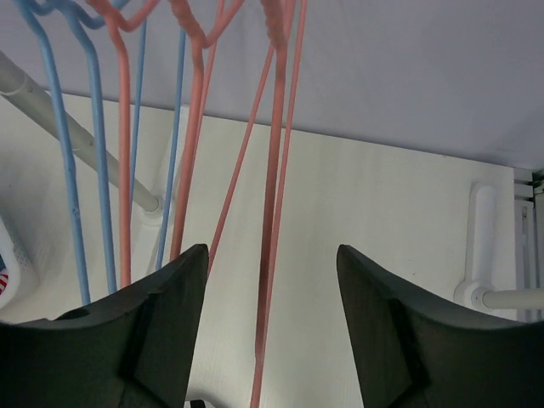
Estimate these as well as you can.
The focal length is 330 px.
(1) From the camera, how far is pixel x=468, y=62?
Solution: 380 millimeters
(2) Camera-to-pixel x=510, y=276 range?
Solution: 515 millimeters
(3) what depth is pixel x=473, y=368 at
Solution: 53 millimeters
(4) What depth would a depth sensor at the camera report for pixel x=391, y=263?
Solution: 520 millimeters
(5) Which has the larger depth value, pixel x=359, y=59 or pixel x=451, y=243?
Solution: pixel x=451, y=243
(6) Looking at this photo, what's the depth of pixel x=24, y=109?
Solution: 228 millimeters
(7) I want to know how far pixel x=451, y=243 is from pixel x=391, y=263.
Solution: 105 millimeters
